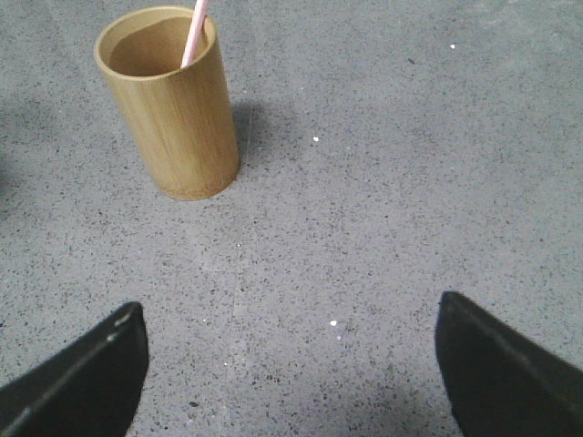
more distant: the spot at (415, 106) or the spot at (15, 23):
The spot at (15, 23).
